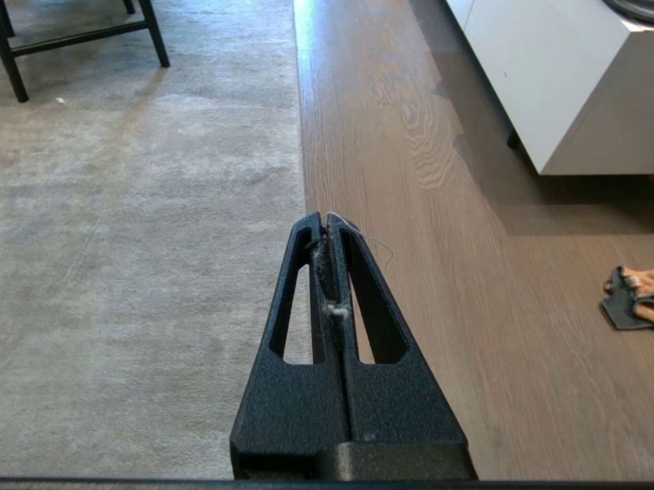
the point at (320, 74) camera depth ... 1.29m
farther item, the point at (223, 38) vs the point at (580, 79) ... The point at (223, 38)
the point at (84, 65) distance to camera ... 1.24m
estimated depth of the point at (217, 80) ... 1.24m
farther-by the point at (189, 116) vs the point at (61, 212) ... 0.23m
